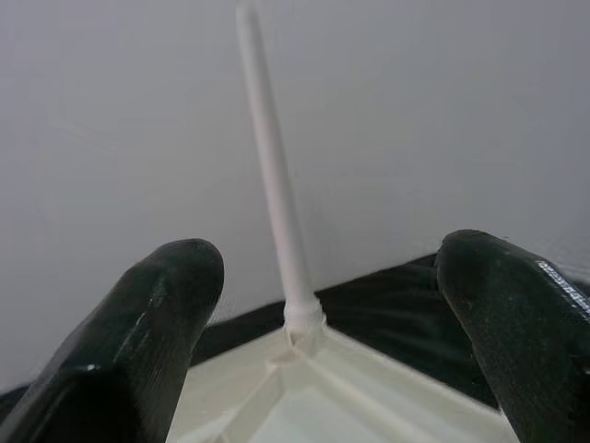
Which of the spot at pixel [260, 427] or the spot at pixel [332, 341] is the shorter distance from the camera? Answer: the spot at pixel [260, 427]
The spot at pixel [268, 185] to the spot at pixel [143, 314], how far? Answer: approx. 38.0 centimeters
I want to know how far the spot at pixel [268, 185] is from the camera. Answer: approx. 43.7 centimeters
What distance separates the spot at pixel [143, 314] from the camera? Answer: approx. 6.2 centimeters
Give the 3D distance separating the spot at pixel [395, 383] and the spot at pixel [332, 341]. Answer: approx. 9.9 centimeters
